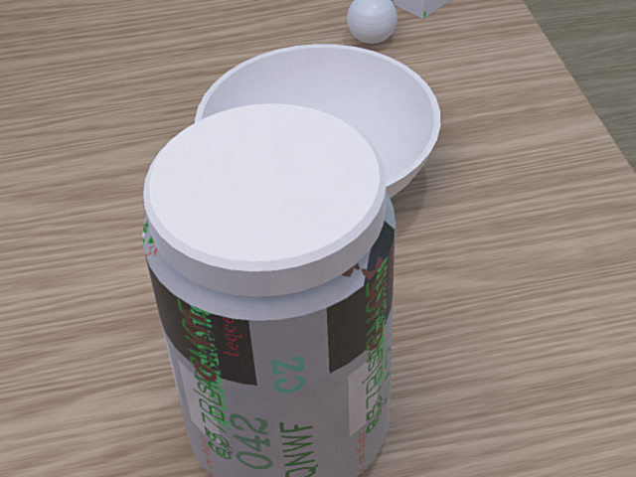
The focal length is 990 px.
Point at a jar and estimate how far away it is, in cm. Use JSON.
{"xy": [274, 289], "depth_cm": 28.5}
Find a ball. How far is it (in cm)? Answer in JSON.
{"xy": [372, 20], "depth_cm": 55.4}
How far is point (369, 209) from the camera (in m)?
0.292
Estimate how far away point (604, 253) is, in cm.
45.6
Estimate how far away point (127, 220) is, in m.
0.482
